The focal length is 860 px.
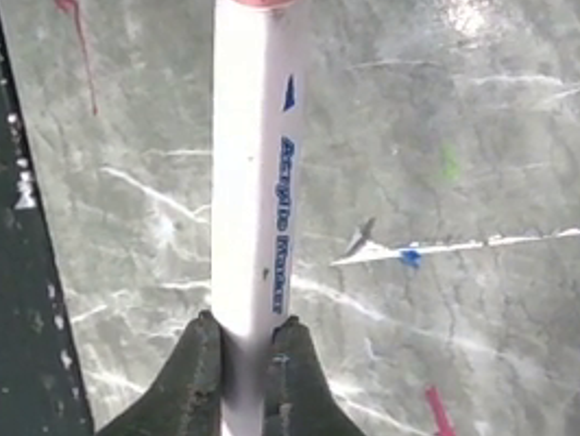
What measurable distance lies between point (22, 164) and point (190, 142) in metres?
0.070

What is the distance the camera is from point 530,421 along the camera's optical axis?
0.226 metres

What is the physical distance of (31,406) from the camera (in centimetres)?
31.3

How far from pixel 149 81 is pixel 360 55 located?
0.071 meters

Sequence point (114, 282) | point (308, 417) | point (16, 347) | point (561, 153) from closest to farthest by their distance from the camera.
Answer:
point (308, 417)
point (561, 153)
point (114, 282)
point (16, 347)

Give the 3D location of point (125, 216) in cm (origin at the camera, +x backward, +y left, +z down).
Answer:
(-27.9, 5.4, 0.0)

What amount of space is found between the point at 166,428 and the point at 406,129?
0.487 feet

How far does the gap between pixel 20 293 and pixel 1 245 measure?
19mm

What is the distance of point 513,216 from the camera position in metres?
0.219

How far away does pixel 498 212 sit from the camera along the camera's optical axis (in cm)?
22.1

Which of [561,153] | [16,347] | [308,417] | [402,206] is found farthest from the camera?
[16,347]

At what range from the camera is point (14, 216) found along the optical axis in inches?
11.84

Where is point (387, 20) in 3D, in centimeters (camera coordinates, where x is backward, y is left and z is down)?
(-22.6, -2.5, -5.2)

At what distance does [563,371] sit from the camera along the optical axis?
0.220 meters

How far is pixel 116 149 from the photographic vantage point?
0.276 m

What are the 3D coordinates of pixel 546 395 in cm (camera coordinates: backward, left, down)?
(-22.3, -6.7, 4.6)

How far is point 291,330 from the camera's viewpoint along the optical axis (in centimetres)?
13.7

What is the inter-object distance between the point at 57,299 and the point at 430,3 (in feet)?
0.537

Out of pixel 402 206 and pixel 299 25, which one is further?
pixel 402 206

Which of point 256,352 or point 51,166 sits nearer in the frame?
point 256,352

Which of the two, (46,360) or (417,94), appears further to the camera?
(46,360)

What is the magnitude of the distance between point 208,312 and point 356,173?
104mm

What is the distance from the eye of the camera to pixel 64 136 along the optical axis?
28.5 centimetres
